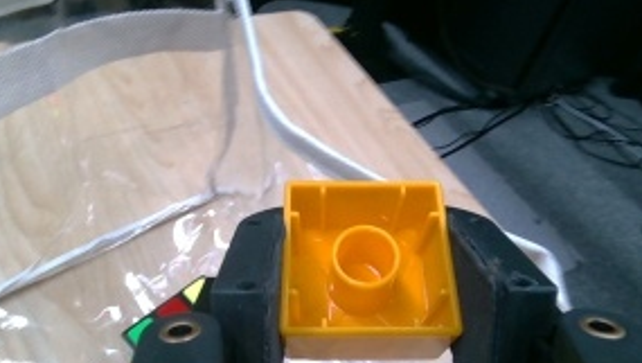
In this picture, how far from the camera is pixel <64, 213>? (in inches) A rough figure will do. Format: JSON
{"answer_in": 14}
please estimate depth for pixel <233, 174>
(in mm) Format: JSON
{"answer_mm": 399}
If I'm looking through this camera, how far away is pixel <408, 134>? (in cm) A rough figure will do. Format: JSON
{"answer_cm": 50}
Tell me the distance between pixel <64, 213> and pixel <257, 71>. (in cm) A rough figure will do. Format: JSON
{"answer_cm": 25}
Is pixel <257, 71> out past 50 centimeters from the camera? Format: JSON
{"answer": false}
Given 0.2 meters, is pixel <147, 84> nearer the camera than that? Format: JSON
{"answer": false}
